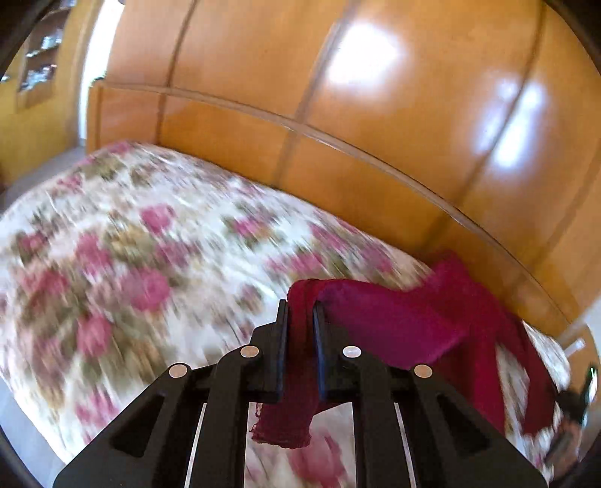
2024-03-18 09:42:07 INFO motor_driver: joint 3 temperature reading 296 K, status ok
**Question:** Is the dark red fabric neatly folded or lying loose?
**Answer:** It is lying loose and crumpled.

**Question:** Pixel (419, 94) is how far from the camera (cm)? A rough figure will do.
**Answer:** 32 cm

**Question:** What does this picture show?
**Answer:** A black gripper reaches over a bed with a floral cover, where a dark red cloth lies in front of glossy wooden panels.

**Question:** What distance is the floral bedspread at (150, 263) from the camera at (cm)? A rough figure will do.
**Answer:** 25 cm

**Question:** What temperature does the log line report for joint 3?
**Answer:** 296 K

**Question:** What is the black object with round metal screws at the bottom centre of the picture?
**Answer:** A two-fingered gripper

